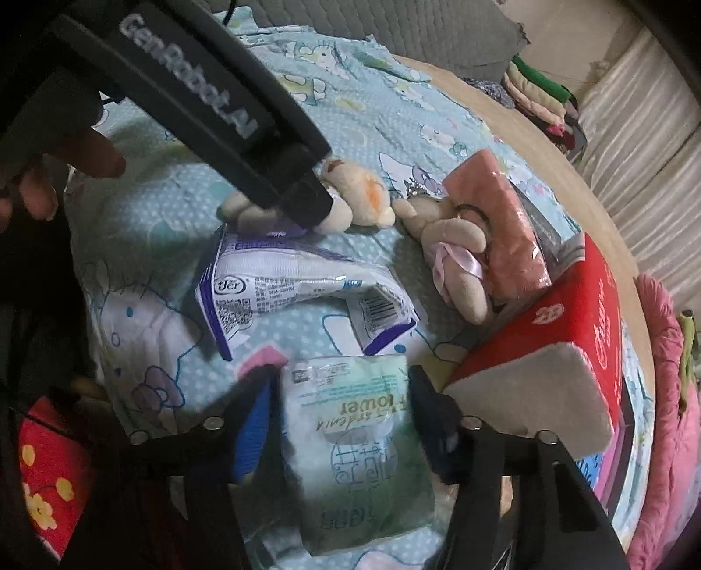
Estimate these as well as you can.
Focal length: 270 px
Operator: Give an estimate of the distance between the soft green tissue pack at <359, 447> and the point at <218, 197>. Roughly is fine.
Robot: About 0.14 m
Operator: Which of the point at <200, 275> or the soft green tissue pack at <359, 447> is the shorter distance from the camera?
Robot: The soft green tissue pack at <359, 447>
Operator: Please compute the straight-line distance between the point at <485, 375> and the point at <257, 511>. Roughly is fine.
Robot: About 0.11 m
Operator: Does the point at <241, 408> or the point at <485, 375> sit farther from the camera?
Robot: The point at <485, 375>
